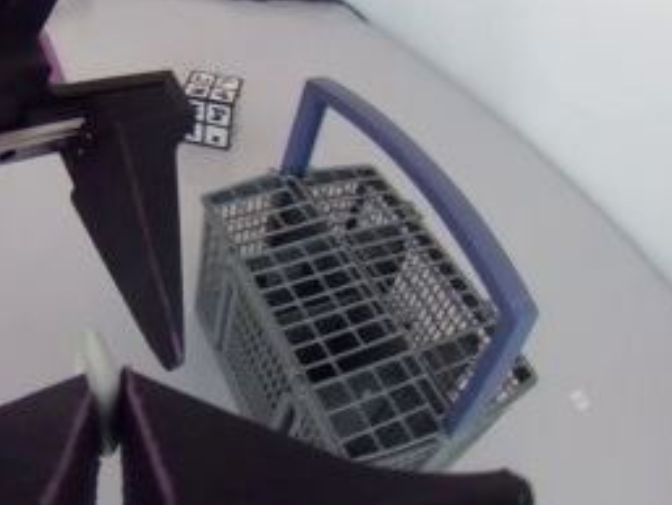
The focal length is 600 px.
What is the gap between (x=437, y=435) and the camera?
30.9 cm

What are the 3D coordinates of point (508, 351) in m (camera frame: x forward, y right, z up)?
(0.277, 0.085, -0.046)

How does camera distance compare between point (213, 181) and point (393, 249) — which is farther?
point (213, 181)

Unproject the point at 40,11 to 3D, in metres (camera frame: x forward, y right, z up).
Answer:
(0.145, -0.081, 0.070)

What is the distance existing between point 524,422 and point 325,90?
0.322 metres

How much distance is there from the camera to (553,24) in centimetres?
73.5

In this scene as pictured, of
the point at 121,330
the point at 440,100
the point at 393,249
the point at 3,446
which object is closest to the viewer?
the point at 3,446

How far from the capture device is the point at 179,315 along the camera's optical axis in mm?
174

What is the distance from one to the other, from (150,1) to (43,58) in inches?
34.14

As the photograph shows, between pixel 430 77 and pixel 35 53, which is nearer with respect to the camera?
pixel 35 53

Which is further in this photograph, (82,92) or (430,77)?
(430,77)

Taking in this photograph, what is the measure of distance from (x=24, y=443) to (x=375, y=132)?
293 millimetres

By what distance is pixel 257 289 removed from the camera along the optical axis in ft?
1.168

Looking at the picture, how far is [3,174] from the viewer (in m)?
0.542

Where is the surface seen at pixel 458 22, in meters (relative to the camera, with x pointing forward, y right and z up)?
(0.867, 0.211, 0.341)

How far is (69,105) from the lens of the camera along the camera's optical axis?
173 millimetres

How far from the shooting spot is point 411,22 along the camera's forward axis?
94.5cm

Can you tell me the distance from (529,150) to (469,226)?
57.6 centimetres

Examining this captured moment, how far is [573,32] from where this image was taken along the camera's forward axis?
0.712 meters

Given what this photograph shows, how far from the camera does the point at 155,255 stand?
0.171m

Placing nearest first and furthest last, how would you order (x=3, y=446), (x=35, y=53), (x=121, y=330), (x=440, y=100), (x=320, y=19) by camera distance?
(x=3, y=446)
(x=35, y=53)
(x=121, y=330)
(x=440, y=100)
(x=320, y=19)

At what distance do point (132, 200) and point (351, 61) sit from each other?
0.767 metres

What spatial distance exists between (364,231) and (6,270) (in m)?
0.307
